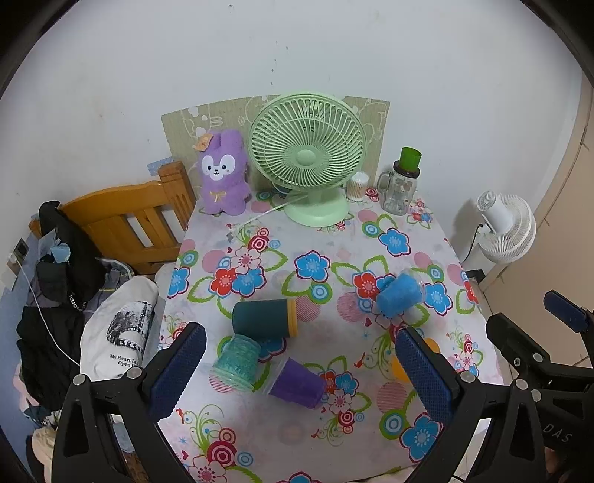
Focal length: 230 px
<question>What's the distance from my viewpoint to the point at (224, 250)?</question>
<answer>Approximately 52.1cm.</answer>
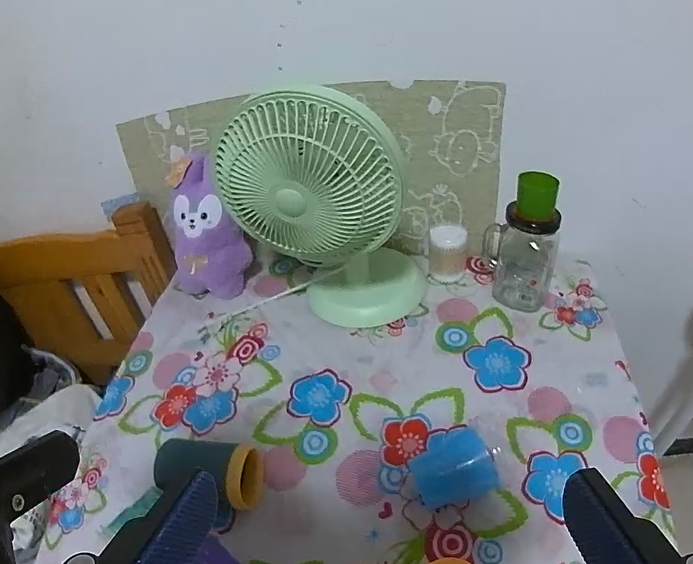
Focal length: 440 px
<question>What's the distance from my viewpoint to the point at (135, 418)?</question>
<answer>Approximately 51.7cm.</answer>
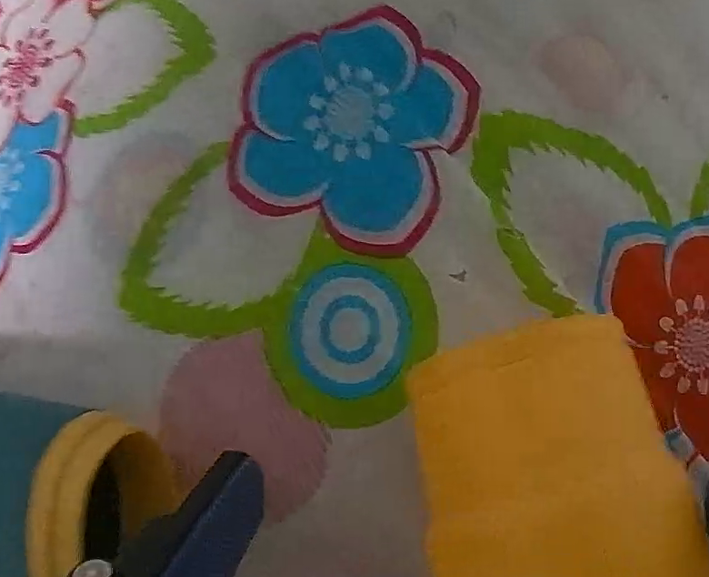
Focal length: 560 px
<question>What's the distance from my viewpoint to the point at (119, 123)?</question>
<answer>Approximately 18.0cm.</answer>
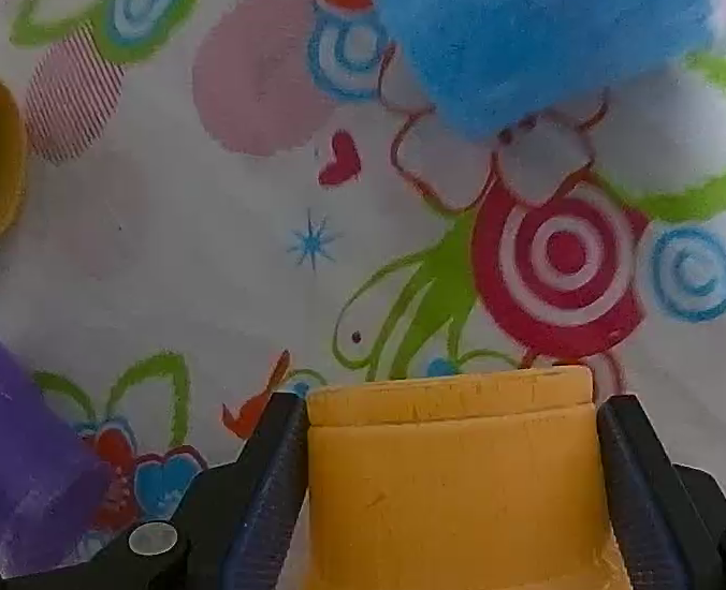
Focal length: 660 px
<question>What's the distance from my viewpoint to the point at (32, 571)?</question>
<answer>Approximately 17.7cm.</answer>
